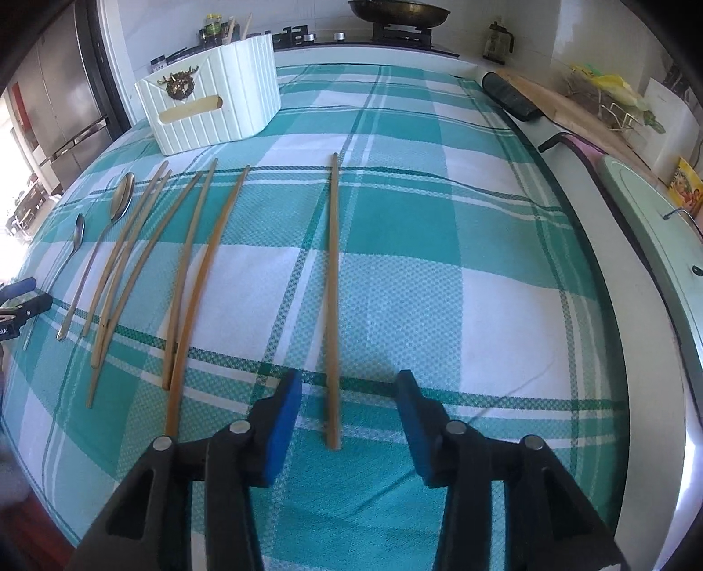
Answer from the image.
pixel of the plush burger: No plush burger in this image.
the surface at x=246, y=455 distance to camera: 6.6 cm.
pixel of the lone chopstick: x=332, y=299
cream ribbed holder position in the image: x=211, y=105
